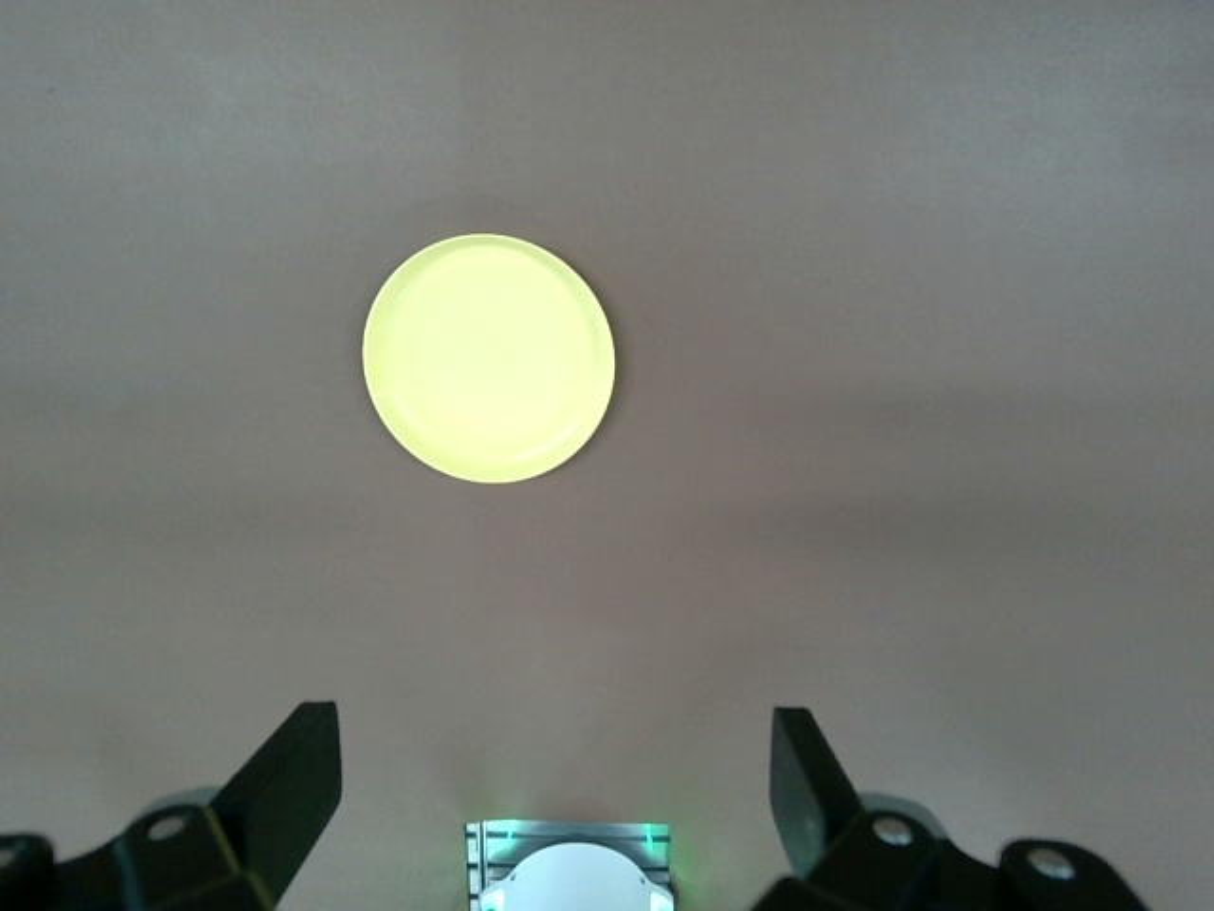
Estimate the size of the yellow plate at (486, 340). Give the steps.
Actual size ≈ 18.4 cm
Opposite edges: (363, 358), (613, 358)
Apparent size = 613 - 363 = 250 px
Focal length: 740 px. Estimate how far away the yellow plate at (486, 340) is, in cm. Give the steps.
Depth = focal length × actual size / apparent size = 740 × 18.4 / 250 = 54.5 cm
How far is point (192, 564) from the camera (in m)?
0.602
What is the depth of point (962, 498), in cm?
58.9
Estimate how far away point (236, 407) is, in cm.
56.3
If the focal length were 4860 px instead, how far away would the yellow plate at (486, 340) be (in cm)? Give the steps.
Depth = focal length × actual size / apparent size = 4860 × 18.4 / 250 = 357.7 cm
